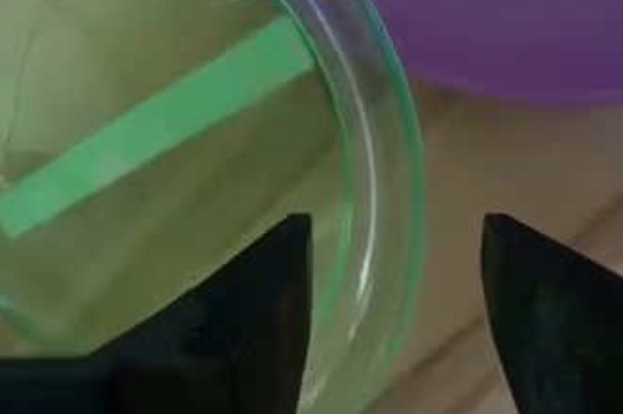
How far apart sideways are the gripper tips and the green strip, and in what direction in centimeters? Answer in JSON. Positive means right.
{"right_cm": -6.2}

depth from camera for the green strip
In centimeters, please. Answer in JSON.
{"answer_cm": 15.6}

